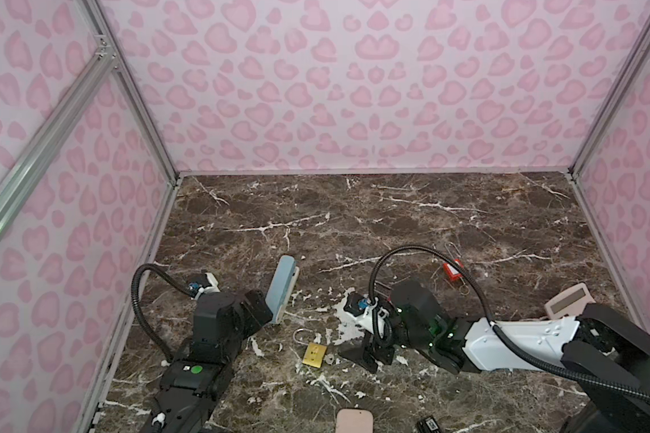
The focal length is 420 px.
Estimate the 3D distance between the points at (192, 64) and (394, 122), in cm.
52.2
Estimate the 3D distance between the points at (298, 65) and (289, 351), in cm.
65.6
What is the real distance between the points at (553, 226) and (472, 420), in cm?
54.9
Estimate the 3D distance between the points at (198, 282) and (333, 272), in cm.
35.6
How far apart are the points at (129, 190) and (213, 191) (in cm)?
20.9
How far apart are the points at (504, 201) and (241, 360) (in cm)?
78.0
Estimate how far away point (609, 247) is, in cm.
111.6
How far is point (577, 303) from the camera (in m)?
0.935
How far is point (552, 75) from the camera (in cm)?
103.7
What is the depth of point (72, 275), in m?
0.856
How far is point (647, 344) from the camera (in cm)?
48.4
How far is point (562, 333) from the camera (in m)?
0.513
